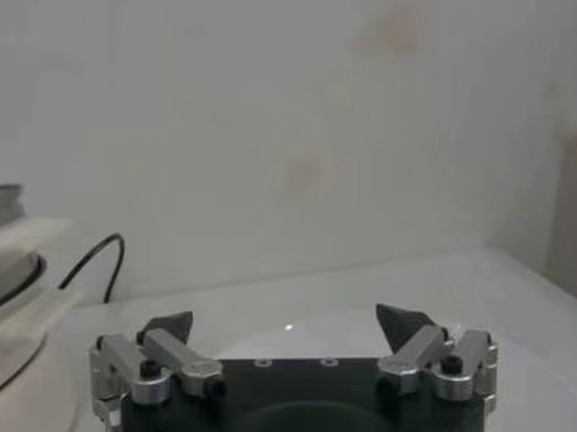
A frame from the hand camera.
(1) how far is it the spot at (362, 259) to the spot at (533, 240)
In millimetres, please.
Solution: Somewhere around 255 mm.
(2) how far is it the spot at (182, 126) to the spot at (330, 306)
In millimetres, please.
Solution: Somewhere around 312 mm.
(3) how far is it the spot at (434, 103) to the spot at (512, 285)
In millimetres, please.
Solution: Somewhere around 259 mm.
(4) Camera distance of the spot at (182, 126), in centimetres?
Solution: Roughly 62 cm from the viewpoint.
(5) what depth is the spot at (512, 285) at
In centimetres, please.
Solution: I'd say 56 cm.
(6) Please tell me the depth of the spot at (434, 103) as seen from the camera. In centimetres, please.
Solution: It's 64 cm away.
